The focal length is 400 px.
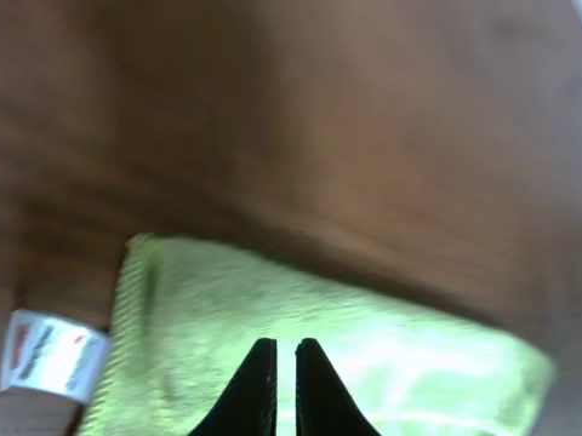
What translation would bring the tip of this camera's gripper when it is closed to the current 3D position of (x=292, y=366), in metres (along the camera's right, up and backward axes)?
(0.004, -0.032, -0.079)

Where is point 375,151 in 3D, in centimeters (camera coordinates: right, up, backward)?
(4.2, 3.3, -19.9)

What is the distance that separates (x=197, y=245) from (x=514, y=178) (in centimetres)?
25.1

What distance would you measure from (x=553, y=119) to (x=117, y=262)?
351mm

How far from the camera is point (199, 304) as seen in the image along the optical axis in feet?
0.48

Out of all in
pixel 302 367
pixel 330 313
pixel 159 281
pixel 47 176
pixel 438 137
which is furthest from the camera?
pixel 438 137

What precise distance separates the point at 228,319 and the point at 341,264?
0.06 m

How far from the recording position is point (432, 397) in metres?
0.24

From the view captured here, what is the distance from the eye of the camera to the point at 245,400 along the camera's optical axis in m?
0.06

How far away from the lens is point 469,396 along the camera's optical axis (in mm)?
267

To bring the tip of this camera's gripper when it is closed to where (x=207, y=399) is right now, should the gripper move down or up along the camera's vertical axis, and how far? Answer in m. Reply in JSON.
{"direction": "down", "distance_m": 0.036}

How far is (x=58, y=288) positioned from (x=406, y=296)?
0.566 feet

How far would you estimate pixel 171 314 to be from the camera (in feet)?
0.46

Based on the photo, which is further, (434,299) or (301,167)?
(434,299)

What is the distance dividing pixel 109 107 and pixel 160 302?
0.07 metres

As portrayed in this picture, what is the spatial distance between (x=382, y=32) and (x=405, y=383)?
0.19m

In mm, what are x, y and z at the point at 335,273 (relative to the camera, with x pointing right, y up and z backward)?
(21, -26, -188)

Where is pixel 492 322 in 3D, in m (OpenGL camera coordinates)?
(0.146, -0.076, -0.287)

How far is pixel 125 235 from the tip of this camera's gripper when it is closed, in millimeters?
68

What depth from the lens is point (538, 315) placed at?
0.34 m

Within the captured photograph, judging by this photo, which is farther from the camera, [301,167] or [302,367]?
[301,167]

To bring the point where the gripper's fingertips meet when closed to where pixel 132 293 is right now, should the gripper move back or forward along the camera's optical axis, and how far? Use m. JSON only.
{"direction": "forward", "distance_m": 0.035}

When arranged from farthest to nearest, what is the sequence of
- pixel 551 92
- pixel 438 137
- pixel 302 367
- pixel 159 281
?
pixel 551 92
pixel 438 137
pixel 159 281
pixel 302 367

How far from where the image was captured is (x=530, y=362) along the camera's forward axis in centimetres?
32.6

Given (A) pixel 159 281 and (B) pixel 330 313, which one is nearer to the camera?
(A) pixel 159 281

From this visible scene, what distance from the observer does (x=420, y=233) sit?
0.23m

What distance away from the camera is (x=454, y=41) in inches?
9.21
